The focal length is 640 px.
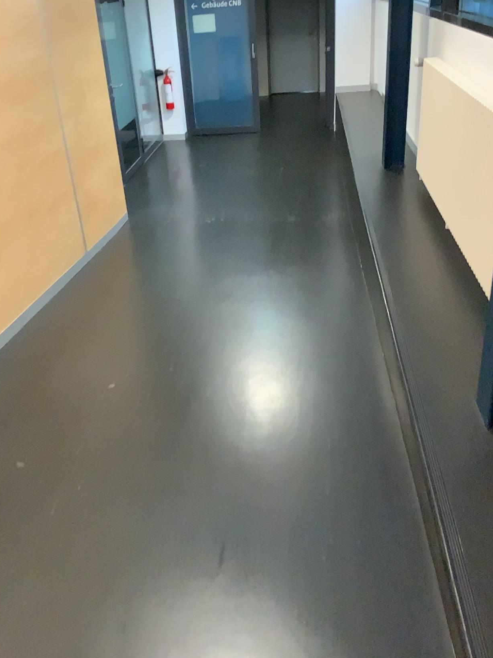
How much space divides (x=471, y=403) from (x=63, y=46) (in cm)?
355

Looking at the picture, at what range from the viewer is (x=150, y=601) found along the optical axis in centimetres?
184

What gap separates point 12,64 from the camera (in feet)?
11.6

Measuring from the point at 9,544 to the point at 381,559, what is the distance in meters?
1.18

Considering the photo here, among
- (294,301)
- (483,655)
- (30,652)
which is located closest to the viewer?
(483,655)

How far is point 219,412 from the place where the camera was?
2740 millimetres

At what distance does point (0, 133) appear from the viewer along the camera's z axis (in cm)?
338

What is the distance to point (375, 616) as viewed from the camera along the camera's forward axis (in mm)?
1765

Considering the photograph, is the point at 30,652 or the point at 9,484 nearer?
the point at 30,652

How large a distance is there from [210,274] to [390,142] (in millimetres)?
1756

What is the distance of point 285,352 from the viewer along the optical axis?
321 cm

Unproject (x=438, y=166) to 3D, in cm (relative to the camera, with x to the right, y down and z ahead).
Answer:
(112, -94, 370)

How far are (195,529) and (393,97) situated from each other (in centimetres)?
366

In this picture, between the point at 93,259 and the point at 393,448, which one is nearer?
the point at 393,448

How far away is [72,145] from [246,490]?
3.08m

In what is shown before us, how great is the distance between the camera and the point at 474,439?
7.00ft

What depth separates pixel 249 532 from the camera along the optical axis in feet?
6.80

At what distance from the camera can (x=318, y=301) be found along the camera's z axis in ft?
12.4

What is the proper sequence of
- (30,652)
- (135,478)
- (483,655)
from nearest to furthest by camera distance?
(483,655) → (30,652) → (135,478)

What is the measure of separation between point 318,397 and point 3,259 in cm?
190

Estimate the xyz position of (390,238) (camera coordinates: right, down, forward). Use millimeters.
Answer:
(846, -531, 3746)

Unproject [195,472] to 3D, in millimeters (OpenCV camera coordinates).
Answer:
(-188, 529, 2372)

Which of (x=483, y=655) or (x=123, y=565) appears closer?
(x=483, y=655)
